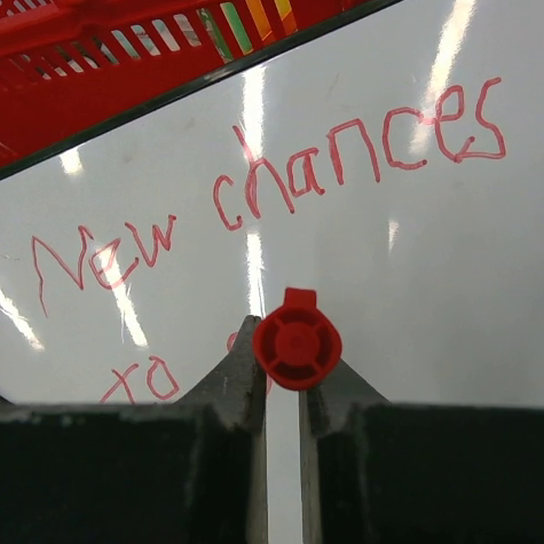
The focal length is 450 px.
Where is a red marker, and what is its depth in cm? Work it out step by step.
Pixel: (297, 344)
Opposite edges: (268, 316), (333, 366)
Span in pixels = sqrt((333 - 268)^2 + (366 - 316)^2) = 82 px
Actual span ≈ 1.5 cm
Depth = focal length * actual span / span in pixels = 450 * 1.5 / 82 = 8.2 cm
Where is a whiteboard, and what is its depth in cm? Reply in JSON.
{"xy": [480, 269], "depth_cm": 20.4}
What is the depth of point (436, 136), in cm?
19.5
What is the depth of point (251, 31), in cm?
25.4
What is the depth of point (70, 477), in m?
0.03
